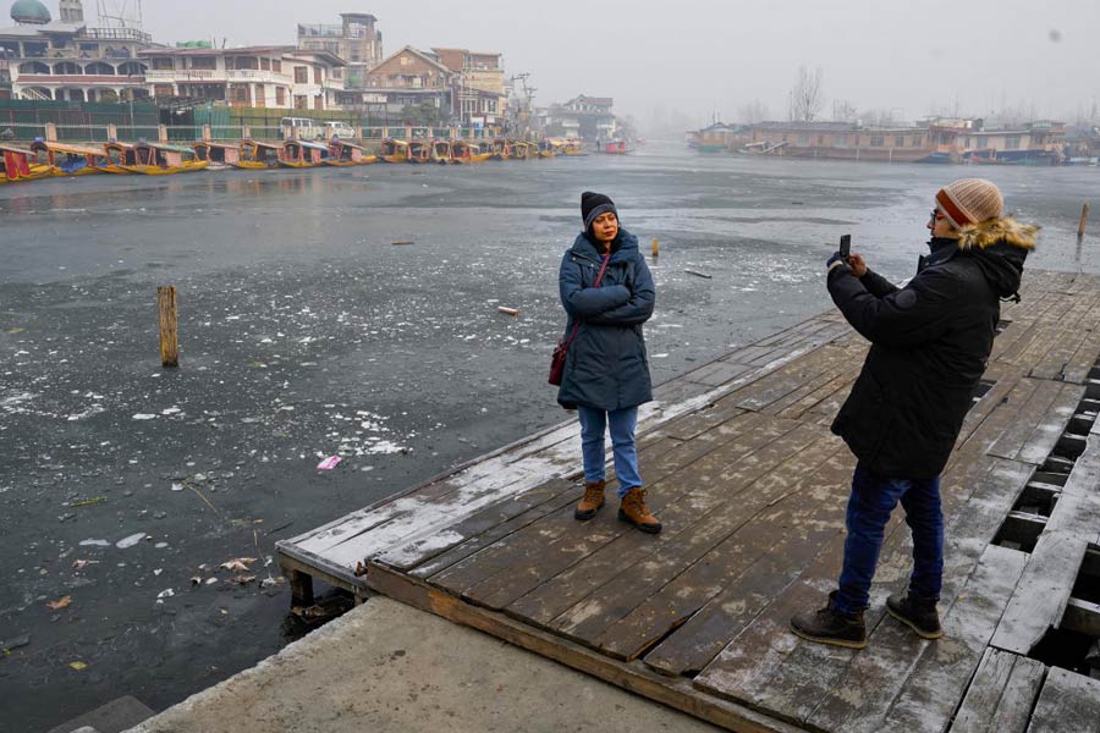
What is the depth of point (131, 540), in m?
5.504
